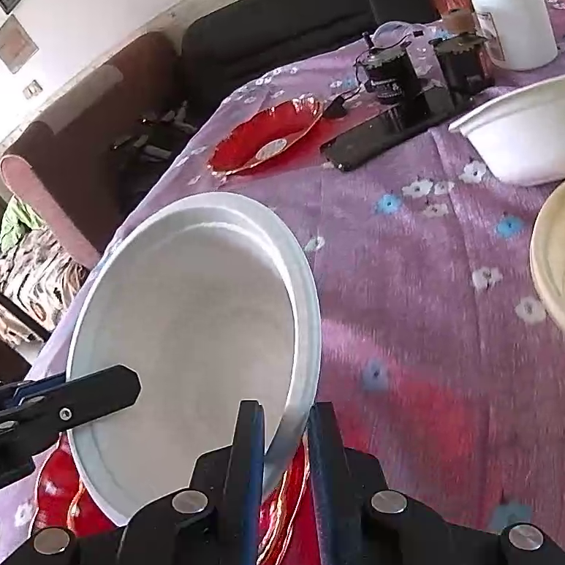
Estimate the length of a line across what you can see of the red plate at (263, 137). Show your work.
Real size ~ 15.8 cm
Edges: (212, 171), (319, 101)
Size in the image = sqrt((319 - 212)**2 + (171 - 101)**2) = 128 px
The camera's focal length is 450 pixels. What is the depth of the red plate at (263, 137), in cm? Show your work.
Depth = focal length * real size / size in the image = 450 * 15.8 / 128 = 55.5 cm
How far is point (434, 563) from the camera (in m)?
0.060
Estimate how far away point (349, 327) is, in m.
0.293
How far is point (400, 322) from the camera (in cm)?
27.5
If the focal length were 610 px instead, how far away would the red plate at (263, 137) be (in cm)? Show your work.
Depth = focal length * real size / size in the image = 610 * 15.8 / 128 = 75.3 cm
